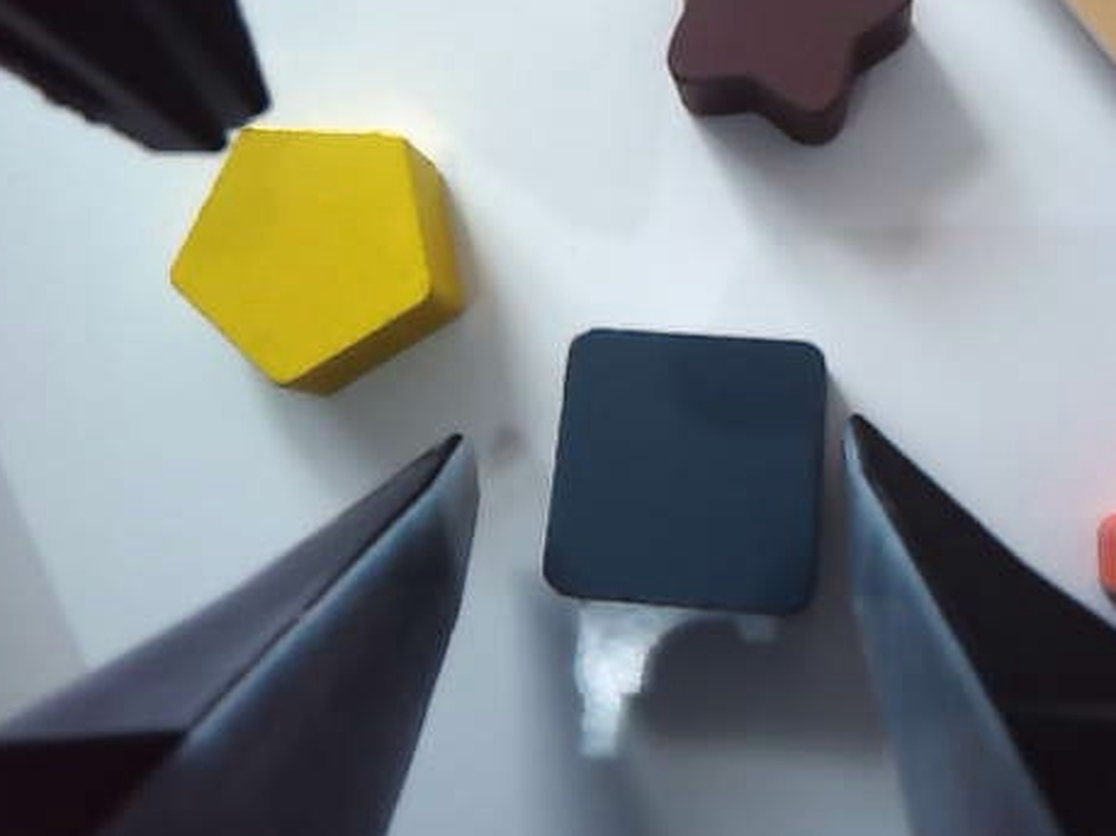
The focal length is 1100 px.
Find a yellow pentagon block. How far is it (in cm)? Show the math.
Position in the image: (322, 258)
Edge pixels: (234, 343), (417, 151)
Size in the image = √((417 − 234)² + (343 − 151)²) = 265 px
Actual size ≈ 3.4 cm
Distance from the camera = focal length × actual size / size in the image = 1100 × 3.4 / 265 = 14.1 cm
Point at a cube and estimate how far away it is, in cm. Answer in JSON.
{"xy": [686, 465], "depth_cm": 13.4}
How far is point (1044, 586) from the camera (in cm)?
8.0
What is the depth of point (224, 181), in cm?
14.8
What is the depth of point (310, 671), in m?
0.08
